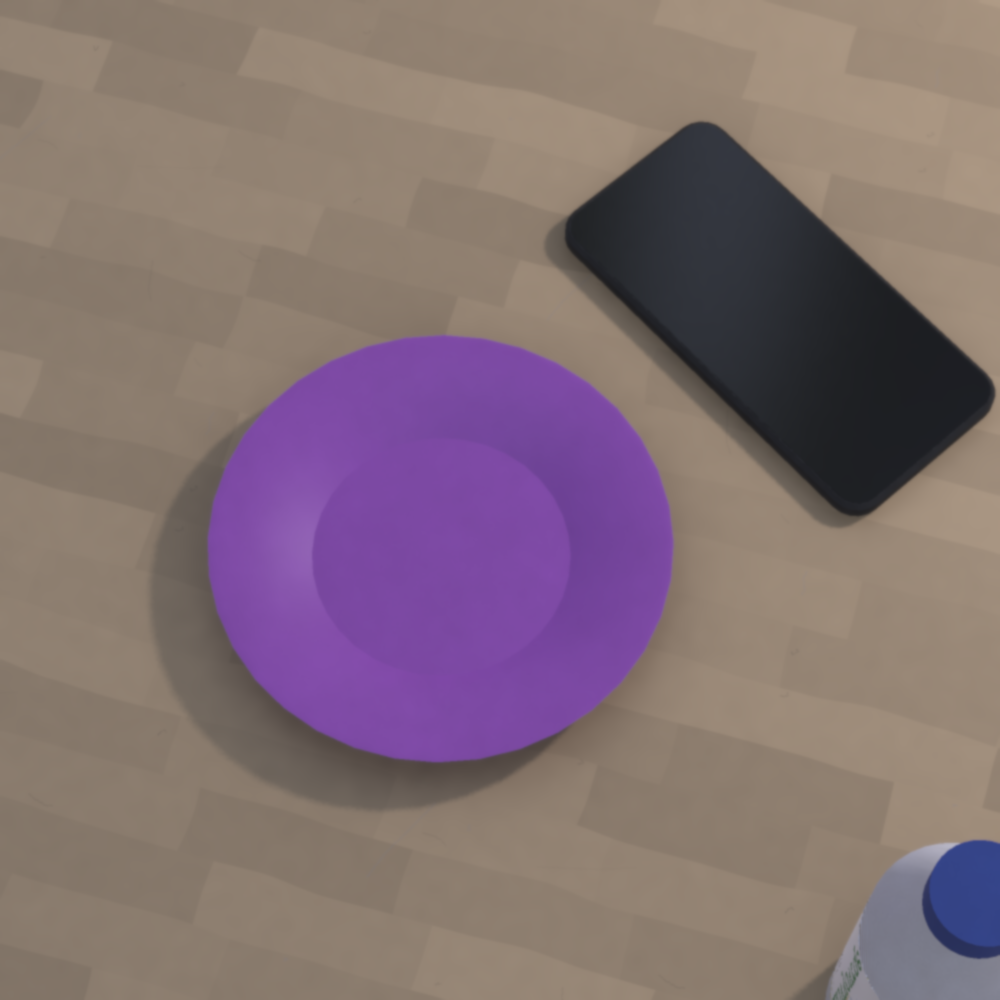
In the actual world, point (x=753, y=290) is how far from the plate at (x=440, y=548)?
approx. 150mm
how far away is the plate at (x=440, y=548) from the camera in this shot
approx. 888mm
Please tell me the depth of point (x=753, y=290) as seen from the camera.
approx. 926mm
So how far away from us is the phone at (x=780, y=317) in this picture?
approx. 922mm
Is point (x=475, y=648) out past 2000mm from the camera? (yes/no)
no
